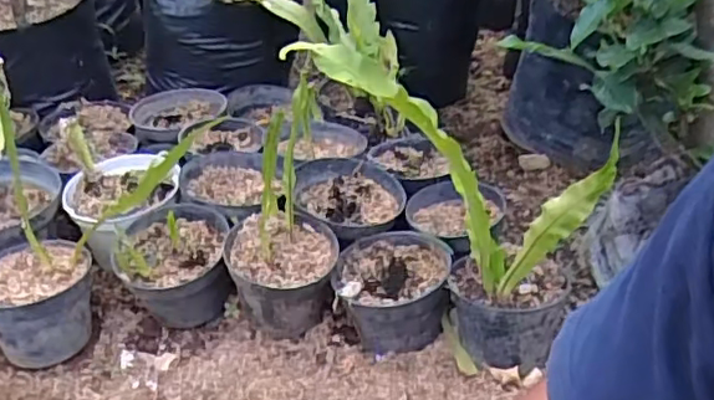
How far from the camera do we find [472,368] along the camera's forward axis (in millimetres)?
773

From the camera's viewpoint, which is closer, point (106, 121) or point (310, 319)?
point (310, 319)

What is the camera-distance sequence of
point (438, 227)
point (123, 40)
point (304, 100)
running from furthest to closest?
point (123, 40), point (438, 227), point (304, 100)

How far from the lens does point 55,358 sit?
2.676ft

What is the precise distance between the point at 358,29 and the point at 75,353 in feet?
2.325

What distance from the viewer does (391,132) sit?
1.167 m

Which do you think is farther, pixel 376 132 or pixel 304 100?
pixel 376 132

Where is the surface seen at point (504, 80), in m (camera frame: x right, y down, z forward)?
(0.336, -0.273, 1.609)

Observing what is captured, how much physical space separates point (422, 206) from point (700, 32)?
39.4cm

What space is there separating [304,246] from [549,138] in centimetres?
56.1

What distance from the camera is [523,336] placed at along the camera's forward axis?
0.737 m

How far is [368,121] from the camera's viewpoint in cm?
115.2

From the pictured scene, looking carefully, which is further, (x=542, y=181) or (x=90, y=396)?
(x=542, y=181)

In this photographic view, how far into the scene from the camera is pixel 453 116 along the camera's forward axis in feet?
4.700

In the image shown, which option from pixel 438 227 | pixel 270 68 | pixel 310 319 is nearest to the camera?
pixel 310 319

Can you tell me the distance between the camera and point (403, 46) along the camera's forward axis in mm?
1326

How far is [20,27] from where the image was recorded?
116.4 cm

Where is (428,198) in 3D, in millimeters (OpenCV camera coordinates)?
(97, -3, 957)

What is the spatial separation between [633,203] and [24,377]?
0.772m

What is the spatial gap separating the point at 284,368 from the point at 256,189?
0.904 ft

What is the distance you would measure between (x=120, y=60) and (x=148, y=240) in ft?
2.943

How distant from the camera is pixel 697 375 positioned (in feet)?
0.927

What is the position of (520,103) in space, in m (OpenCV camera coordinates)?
(0.290, -0.171, 1.254)
